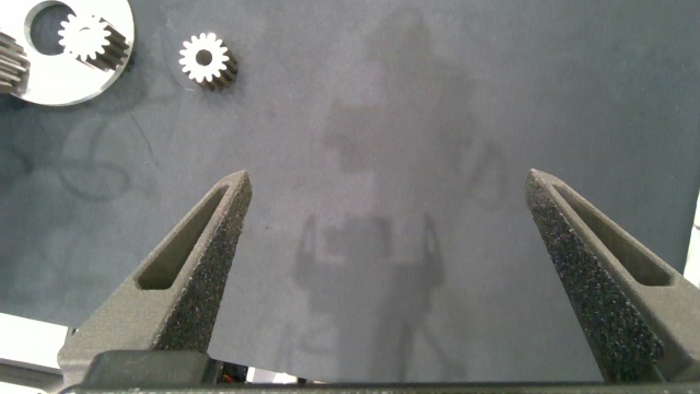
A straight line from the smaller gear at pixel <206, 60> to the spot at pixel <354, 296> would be 25cm long.
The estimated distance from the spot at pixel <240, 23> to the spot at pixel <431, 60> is 18cm.
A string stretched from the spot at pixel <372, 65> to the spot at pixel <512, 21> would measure 14cm.
